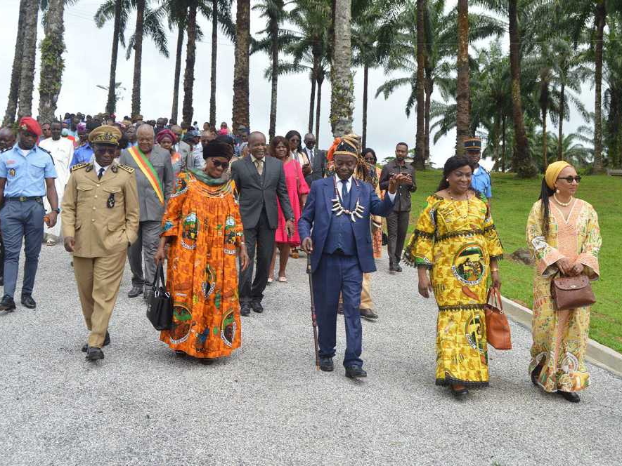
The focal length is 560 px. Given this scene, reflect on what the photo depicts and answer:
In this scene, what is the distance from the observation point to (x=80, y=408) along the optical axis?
4297 millimetres

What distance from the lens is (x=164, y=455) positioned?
12.1 feet

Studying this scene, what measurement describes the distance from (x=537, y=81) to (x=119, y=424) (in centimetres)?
4403

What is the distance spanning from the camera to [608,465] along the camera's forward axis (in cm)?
390

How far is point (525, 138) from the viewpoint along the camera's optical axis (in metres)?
26.6

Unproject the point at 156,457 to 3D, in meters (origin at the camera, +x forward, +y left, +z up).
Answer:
(3.64, 1.00, -1.45)

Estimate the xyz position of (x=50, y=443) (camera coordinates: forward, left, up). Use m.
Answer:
(3.76, 1.73, -1.40)

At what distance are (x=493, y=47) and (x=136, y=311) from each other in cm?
5287

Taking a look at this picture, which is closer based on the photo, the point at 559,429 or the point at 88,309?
the point at 559,429

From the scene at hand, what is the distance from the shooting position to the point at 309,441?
3.99m

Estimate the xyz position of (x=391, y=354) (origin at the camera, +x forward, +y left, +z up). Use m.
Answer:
(6.16, -0.88, -1.33)

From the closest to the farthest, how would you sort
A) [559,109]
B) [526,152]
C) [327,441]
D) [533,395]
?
1. [327,441]
2. [533,395]
3. [526,152]
4. [559,109]

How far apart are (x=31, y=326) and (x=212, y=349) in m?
2.43

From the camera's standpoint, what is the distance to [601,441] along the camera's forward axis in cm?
428

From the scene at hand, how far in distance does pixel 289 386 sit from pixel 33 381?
86.4 inches

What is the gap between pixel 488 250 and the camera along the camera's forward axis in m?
5.25

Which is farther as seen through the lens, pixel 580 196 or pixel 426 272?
pixel 580 196

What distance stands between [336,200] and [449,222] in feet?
3.62

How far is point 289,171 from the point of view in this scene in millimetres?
9150

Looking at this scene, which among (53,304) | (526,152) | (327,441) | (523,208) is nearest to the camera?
(327,441)

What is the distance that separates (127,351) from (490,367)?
12.3ft

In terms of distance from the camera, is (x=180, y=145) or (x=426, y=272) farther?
(x=180, y=145)

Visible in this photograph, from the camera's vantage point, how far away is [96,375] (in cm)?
501
